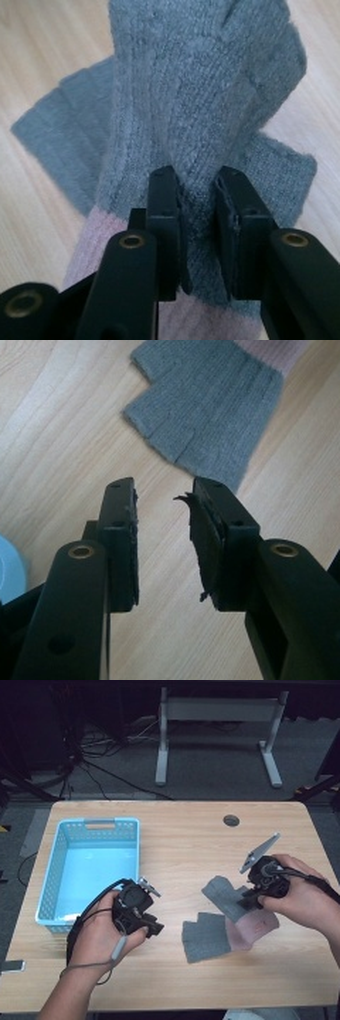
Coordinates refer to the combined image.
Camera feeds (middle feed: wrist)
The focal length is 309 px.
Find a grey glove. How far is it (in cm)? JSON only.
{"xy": [211, 407], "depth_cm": 22.2}
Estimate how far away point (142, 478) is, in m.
0.21
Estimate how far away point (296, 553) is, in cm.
7.4
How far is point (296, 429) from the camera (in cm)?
23.8
